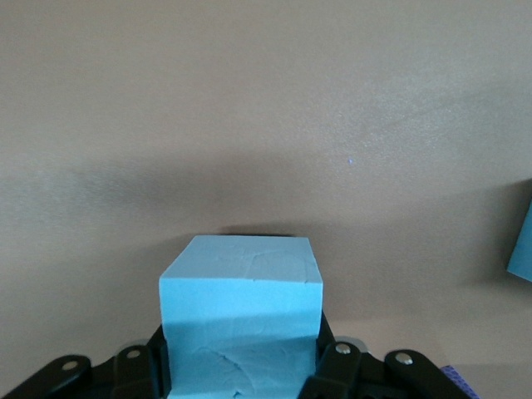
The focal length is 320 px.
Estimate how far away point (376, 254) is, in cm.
18.8
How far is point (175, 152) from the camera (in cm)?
17.9
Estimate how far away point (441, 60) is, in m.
0.172
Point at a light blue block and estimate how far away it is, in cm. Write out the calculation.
Pixel: (241, 297)
Edges: (162, 317), (320, 317)
Size in the image = 320 - 162 = 158 px
True size: about 6.0 cm
Depth = focal length * true size / size in the image = 320 * 6.0 / 158 = 12.2 cm
